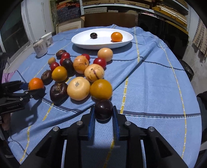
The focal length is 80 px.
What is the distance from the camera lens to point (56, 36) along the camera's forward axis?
484mm

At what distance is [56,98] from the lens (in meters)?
0.130

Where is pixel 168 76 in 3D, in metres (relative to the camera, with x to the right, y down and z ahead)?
(0.185, -0.033, 0.172)

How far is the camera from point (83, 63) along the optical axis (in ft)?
0.529

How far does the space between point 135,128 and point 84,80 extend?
10.8 centimetres

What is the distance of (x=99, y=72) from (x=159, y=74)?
0.163 meters

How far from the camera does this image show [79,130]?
2.58 inches

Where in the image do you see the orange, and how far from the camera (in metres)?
(35, 83), 0.132 metres

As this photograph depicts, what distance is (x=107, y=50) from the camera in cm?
18.8

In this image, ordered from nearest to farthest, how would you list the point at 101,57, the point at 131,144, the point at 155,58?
the point at 131,144 < the point at 101,57 < the point at 155,58

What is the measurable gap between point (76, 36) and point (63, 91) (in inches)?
11.76

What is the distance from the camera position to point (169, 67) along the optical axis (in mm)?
194

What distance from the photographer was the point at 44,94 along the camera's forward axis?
157 mm

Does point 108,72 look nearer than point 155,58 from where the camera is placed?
Yes

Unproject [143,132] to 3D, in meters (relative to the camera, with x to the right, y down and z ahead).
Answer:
(0.039, 0.044, 0.062)

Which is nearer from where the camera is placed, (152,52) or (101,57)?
(101,57)

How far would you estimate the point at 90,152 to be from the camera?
0.299ft

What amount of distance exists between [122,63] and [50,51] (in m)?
0.344

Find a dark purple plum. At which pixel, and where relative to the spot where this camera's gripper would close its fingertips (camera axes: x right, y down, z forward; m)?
[103,110], offset (-0.002, -0.006, -0.023)
